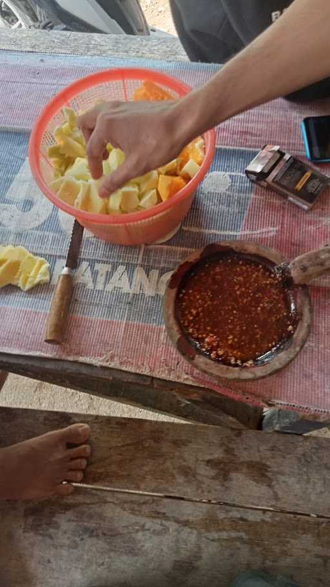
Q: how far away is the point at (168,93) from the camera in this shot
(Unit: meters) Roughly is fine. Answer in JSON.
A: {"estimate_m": 0.91}
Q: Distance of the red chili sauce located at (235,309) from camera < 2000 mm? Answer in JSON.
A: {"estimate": true}
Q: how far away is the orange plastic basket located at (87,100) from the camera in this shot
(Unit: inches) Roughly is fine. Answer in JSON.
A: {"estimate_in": 37}
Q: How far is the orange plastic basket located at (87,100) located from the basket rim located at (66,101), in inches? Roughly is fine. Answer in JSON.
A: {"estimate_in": 2}
